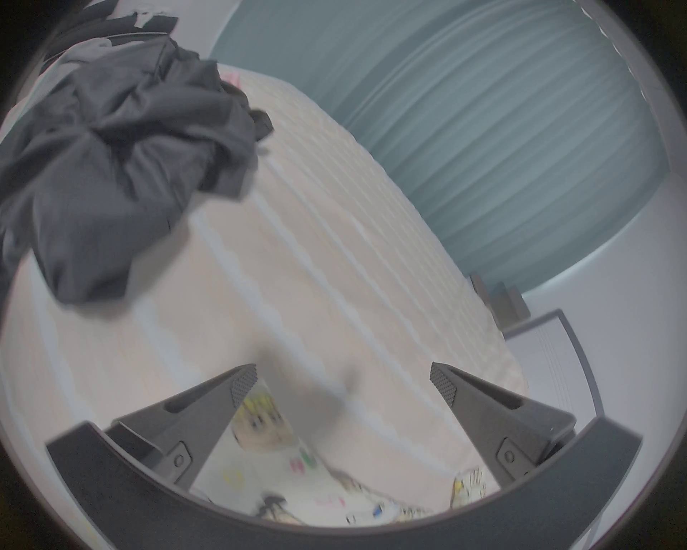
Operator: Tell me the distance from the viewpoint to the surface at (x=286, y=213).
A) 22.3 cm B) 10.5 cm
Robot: A)
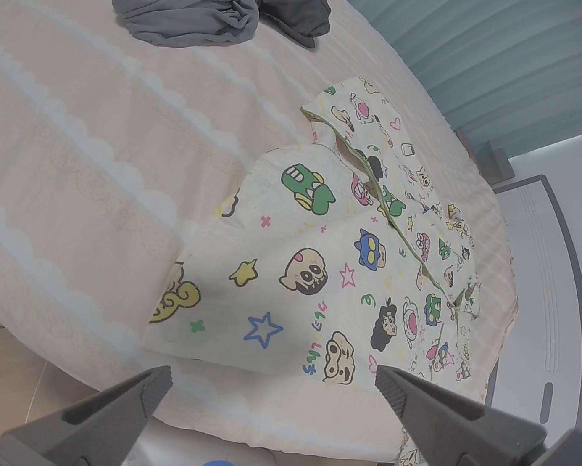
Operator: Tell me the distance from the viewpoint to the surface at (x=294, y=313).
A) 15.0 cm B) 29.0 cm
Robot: A)
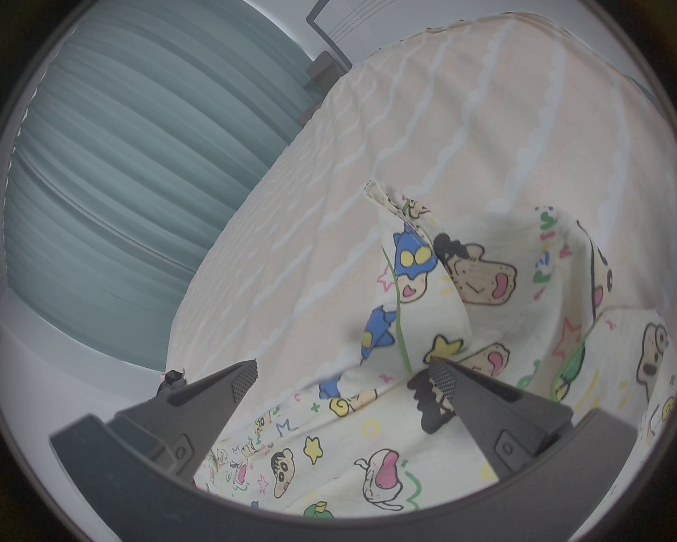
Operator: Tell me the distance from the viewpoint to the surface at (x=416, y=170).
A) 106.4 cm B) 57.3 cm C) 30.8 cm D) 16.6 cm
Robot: D)
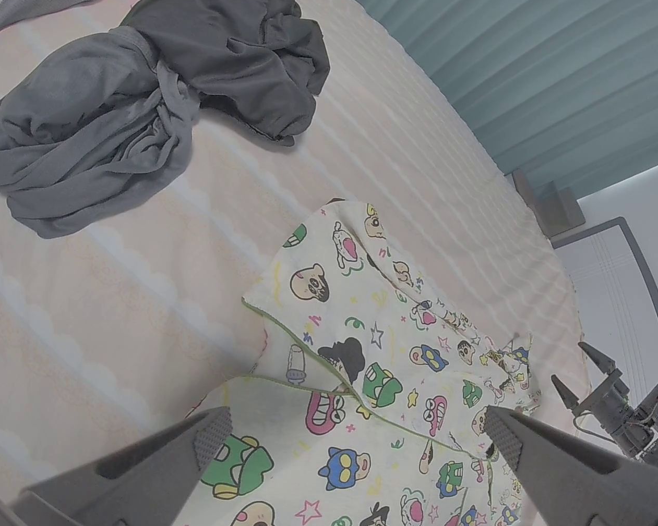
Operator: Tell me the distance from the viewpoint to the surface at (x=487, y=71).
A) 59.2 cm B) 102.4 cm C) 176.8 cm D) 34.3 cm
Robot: B)
